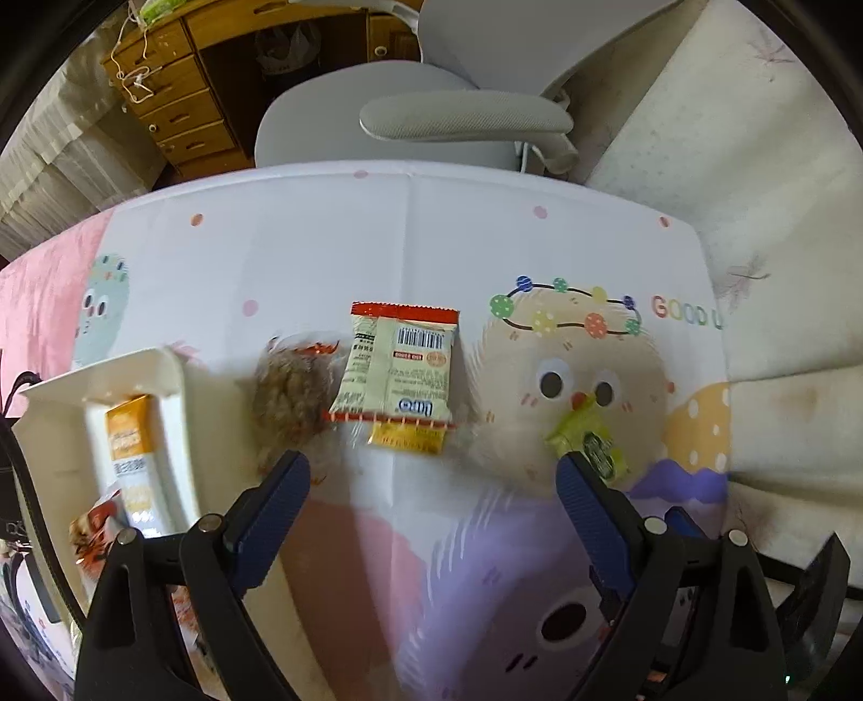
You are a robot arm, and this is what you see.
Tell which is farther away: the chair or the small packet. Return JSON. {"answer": "chair"}
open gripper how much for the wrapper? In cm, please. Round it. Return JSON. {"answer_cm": 6}
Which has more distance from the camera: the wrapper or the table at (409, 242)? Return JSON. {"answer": "table"}
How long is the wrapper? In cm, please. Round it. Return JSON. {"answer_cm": 9}
